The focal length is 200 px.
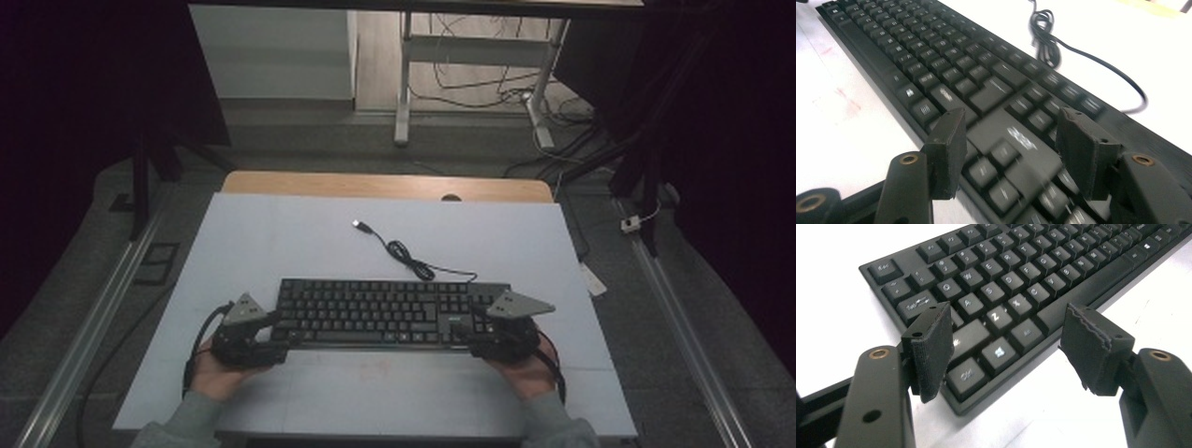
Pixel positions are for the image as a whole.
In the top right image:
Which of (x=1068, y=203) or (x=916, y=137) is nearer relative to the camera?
(x=1068, y=203)

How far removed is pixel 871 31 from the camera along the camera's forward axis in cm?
22.4

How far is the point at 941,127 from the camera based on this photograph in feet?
0.266

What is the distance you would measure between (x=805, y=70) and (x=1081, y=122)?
271mm

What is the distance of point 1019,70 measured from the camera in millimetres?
190

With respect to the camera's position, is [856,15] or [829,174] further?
[856,15]

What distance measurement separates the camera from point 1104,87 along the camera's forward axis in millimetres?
203

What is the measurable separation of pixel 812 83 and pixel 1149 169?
27.1 cm

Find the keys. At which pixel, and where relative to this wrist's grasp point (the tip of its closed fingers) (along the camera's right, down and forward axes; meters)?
[951, 74], offset (-0.046, -0.040, 0.067)

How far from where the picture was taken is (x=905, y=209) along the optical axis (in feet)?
0.161

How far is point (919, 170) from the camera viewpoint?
2.44 inches

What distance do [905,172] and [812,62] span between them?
243 mm

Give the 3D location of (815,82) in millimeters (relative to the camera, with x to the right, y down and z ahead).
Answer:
(-179, -29, 202)

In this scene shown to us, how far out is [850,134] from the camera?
16.6 centimetres

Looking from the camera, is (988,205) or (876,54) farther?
(876,54)

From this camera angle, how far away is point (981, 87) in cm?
17.5

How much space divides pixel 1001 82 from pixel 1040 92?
0.034 m

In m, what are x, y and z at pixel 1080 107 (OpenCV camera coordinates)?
(0.068, -0.003, 0.160)
